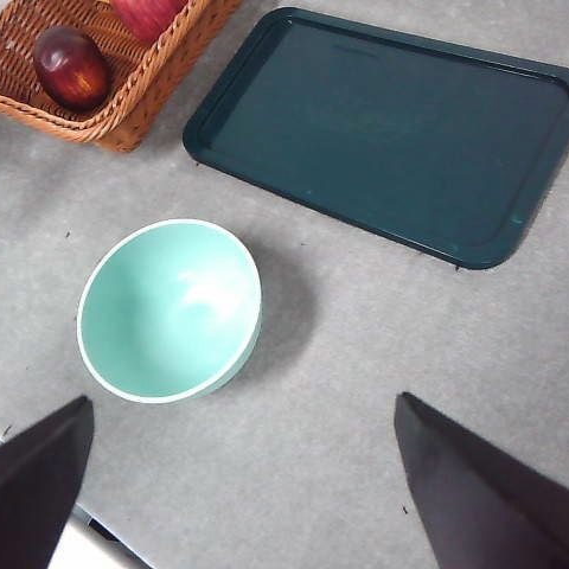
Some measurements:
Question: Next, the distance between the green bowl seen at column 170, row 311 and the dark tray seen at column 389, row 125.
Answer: That's roughly 0.211 m.

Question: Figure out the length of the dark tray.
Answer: I'd guess 0.271 m.

